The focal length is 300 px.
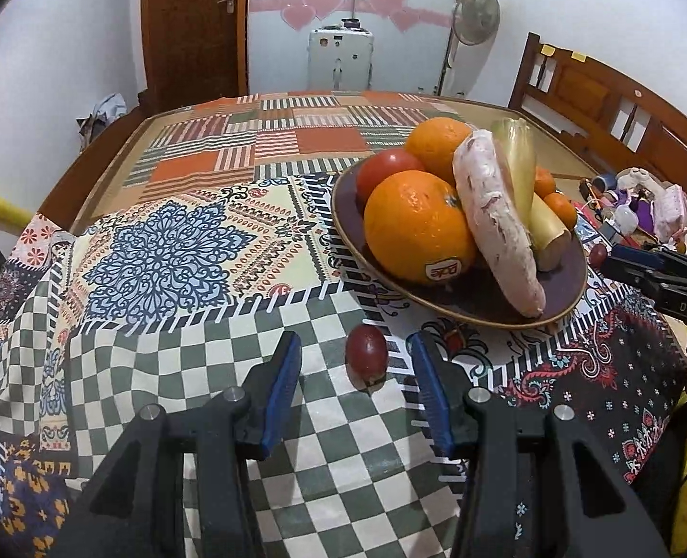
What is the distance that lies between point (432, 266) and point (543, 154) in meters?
1.15

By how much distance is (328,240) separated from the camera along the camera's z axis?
0.20 metres

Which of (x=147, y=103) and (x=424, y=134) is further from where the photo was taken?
(x=147, y=103)

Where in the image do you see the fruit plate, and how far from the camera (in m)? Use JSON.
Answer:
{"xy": [458, 305], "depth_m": 0.140}

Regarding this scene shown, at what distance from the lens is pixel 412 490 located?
0.10 meters

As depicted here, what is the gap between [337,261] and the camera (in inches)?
7.40

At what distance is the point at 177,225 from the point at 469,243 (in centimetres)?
21.1

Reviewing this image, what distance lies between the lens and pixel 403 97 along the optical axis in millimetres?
1093

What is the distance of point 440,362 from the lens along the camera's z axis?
0.305 ft

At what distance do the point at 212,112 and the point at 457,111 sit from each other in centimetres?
99.5

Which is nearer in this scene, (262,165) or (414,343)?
(414,343)

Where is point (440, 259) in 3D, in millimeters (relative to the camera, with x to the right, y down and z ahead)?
(43, -8, 126)

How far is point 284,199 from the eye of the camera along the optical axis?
8.99 inches

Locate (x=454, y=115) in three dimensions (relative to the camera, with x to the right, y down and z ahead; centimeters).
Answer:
(44.7, -66.3, 100.3)

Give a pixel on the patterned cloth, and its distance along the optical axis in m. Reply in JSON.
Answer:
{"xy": [156, 252], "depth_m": 0.187}

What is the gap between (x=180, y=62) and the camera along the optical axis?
167.4 centimetres

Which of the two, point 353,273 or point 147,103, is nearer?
point 353,273

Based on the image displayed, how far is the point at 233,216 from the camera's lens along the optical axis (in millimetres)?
216

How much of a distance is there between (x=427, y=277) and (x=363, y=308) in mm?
46
